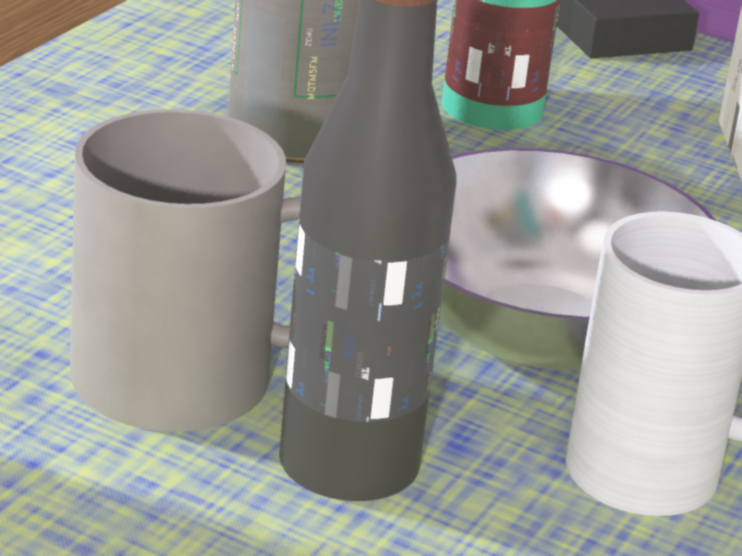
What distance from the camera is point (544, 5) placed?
1.120m

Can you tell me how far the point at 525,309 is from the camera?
2.898ft

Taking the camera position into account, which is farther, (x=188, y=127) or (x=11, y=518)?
(x=188, y=127)

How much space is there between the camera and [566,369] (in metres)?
0.929

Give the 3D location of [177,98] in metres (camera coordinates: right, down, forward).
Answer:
(-0.108, -0.100, 1.148)

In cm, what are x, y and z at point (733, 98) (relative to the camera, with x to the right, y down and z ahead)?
(20.3, -10.1, 115.5)

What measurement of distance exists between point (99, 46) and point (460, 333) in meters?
0.376

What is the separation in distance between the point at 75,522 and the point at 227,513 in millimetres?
61

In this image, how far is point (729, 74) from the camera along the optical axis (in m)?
1.167

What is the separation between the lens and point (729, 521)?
2.810ft

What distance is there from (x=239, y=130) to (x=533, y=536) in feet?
0.706

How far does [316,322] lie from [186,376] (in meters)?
0.081

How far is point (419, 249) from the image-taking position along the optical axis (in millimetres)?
789

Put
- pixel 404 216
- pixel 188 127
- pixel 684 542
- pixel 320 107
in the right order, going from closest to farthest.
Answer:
pixel 404 216, pixel 684 542, pixel 188 127, pixel 320 107

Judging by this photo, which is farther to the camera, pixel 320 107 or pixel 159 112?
pixel 320 107

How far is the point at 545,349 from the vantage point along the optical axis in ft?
2.946

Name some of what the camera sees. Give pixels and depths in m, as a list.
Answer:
- mug (175, 268): 0.833 m

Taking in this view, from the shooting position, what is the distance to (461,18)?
1.133 m
